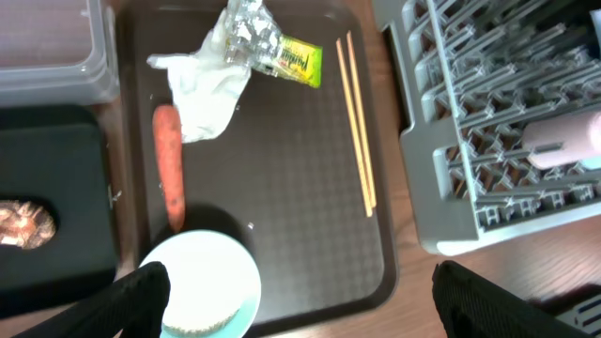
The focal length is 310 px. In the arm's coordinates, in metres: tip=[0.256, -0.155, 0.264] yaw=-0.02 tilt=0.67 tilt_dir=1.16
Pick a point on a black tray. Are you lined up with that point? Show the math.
Black tray: pixel (53, 173)
Going straight down, the gripper lands at: (233, 232)
Error right in the picture ≈ -0.184 m
Error up in the picture ≈ 0.060 m
Picture right, in the arm's axes = (cos(yaw), sin(yaw)) = (cos(-0.02), sin(-0.02)) = (1.000, -0.020)
Picture up, in the arm's axes = (-sin(yaw), cos(yaw)) = (0.020, 1.000)
Move = error right × picture right + error up × picture up = -0.184 × (1.000, -0.020) + 0.060 × (0.020, 1.000) = (-0.183, 0.064) m
New position = tip + move = (0.256, -0.155) + (-0.183, 0.064) = (0.073, -0.091) m
Length of the move = √((-0.183)² + 0.064²) = 0.194 m
Lined up (within 0.02 m)? 0.194 ≥ 0.02, so no
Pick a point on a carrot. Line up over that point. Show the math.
Carrot: pixel (165, 118)
Going straight down, the gripper lands at: (233, 232)
Error right in the picture ≈ -0.077 m
Error up in the picture ≈ 0.119 m
Picture right, in the arm's axes = (cos(yaw), sin(yaw)) = (cos(-0.02), sin(-0.02)) = (1.000, -0.020)
Picture up, in the arm's axes = (-sin(yaw), cos(yaw)) = (0.020, 1.000)
Move = error right × picture right + error up × picture up = -0.077 × (1.000, -0.020) + 0.119 × (0.020, 1.000) = (-0.075, 0.121) m
New position = tip + move = (0.256, -0.155) + (-0.075, 0.121) = (0.181, -0.034) m
Length of the move = √((-0.075)² + 0.121²) = 0.142 m
Lined up before the move (within 0.02 m)? 0.142 ≥ 0.02, so no
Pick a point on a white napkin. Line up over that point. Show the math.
White napkin: pixel (208, 80)
Going straight down, the gripper lands at: (233, 232)
Error right in the picture ≈ -0.037 m
Error up in the picture ≈ 0.171 m
Picture right, in the arm's axes = (cos(yaw), sin(yaw)) = (cos(-0.02), sin(-0.02)) = (1.000, -0.020)
Picture up, in the arm's axes = (-sin(yaw), cos(yaw)) = (0.020, 1.000)
Move = error right × picture right + error up × picture up = -0.037 × (1.000, -0.020) + 0.171 × (0.020, 1.000) = (-0.034, 0.172) m
New position = tip + move = (0.256, -0.155) + (-0.034, 0.172) = (0.222, 0.017) m
Length of the move = √((-0.034)² + 0.172²) = 0.175 m
Lined up before the move (within 0.02 m)? 0.175 ≥ 0.02, so no
